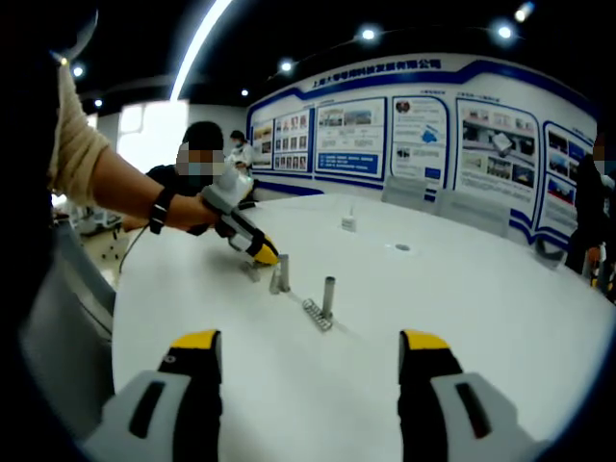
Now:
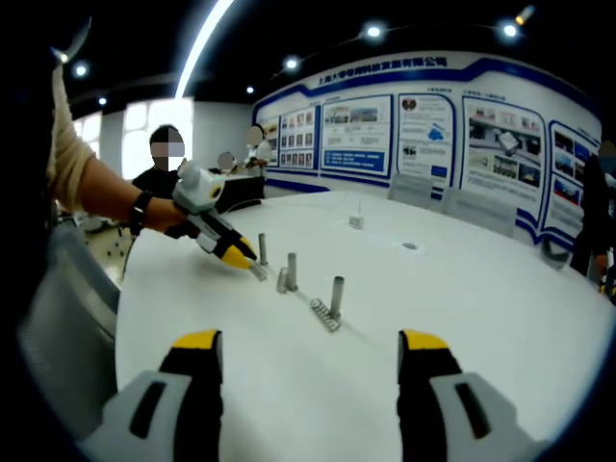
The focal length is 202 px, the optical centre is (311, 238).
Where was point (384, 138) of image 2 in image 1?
[378, 140]
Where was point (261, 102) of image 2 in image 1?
[255, 105]
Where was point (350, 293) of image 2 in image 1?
[342, 295]
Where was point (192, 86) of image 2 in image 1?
[187, 88]
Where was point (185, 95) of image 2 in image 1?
[180, 98]
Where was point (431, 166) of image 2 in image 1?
[425, 168]
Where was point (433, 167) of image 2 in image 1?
[427, 169]
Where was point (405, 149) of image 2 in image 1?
[399, 152]
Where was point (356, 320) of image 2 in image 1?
[348, 321]
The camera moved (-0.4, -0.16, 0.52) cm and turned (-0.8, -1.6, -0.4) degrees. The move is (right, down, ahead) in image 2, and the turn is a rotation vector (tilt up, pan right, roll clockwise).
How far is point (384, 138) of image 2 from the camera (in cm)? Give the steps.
Match in image 1: (378, 140)
Lens distortion: too large to triangulate
Estimated depth: about 206.3 cm
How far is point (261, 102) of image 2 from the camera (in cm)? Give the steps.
Match in image 1: (255, 105)
Lens distortion: too large to triangulate
Estimated depth: about 384.4 cm
